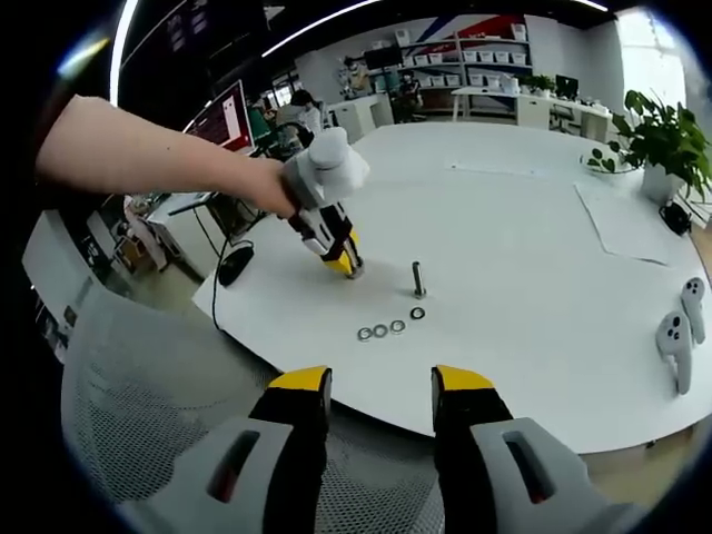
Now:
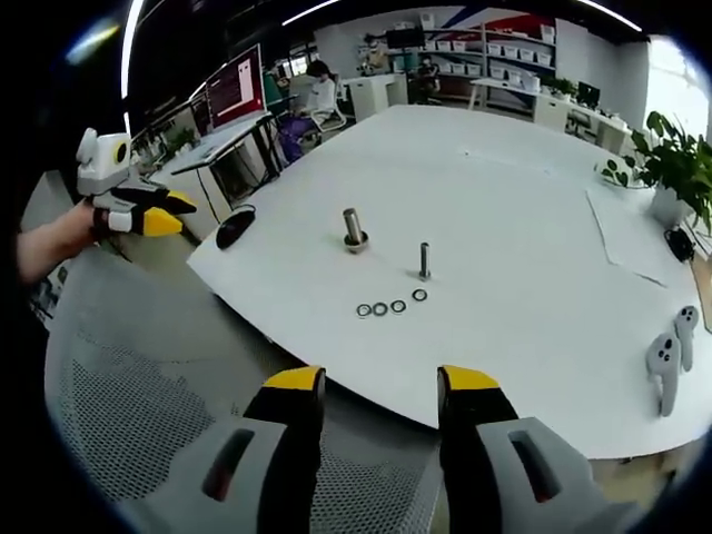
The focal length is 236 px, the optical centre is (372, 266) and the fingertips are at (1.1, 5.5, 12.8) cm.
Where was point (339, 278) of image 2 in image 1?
[339, 306]
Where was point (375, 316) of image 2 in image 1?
[376, 338]
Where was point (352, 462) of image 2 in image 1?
[358, 477]
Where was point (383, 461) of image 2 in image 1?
[390, 476]
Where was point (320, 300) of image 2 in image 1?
[323, 328]
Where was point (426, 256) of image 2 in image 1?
[419, 274]
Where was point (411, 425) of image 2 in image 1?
[416, 440]
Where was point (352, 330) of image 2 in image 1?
[355, 355]
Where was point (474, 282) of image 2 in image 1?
[469, 293]
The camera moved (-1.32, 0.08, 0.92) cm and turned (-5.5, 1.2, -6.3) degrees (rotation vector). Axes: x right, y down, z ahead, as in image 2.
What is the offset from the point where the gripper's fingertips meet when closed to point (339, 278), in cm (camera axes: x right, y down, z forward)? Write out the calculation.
Same point in image 1: (339, 306)
Lens distortion: small
Corrected for the turn = (339, 306) rotated by (5.5, -1.2, 6.3) degrees = (331, 279)
Disparity in x = 331 - 339 = -8 px, too small to triangulate
Depth by eye: about 33.2 cm
Right of the camera = (x - centre x) * depth / focal length = (339 - 372) * 33.2 / 236 = -4.6 cm
Down from the camera = (y - centre y) * depth / focal length = (278 - 266) * 33.2 / 236 = 1.7 cm
Offset = (right, down, depth) - fingertips = (-4.6, 1.7, 33.2) - (1.1, 5.5, 12.8) = (-5.7, -3.8, 20.4) cm
If I closed now, would that point be between the fingertips? no
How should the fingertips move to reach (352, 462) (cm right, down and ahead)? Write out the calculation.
Same point in image 1: (358, 477)
Lens distortion: too large to triangulate
Depth by eye: about 17.1 cm
Right of the camera: about -2.0 cm
Down from the camera: about 19.3 cm
Offset = (right, down, depth) - fingertips = (-2.0, 19.3, 17.1) - (1.1, 5.5, 12.8) = (-3.1, 13.8, 4.3) cm
If I closed now, would that point be between the fingertips? no
